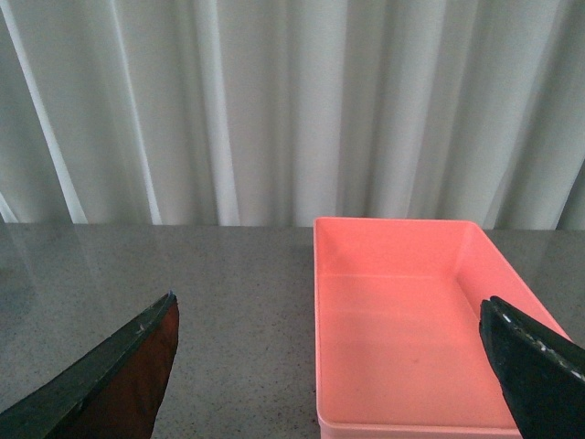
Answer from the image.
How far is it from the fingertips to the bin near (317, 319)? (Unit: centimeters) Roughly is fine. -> 28 cm
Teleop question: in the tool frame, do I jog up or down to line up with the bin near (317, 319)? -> down
